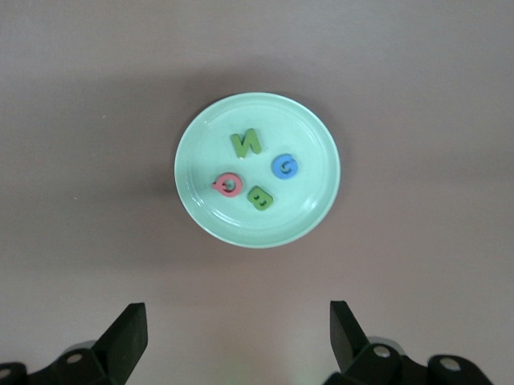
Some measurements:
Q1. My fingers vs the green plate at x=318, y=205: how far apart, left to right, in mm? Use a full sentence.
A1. Taken left-right from the claw, the green plate at x=318, y=205 is located 89 millimetres to the right.

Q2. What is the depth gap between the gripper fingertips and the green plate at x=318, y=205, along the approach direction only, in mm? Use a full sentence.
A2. The remaining forward travel before the fingers are even with the green plate at x=318, y=205 is 237 millimetres.

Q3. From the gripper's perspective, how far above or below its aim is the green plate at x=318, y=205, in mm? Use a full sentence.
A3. In the eye-in-hand camera, the up/down gap between the gripper's aim and the green plate at x=318, y=205 is 17 millimetres up.

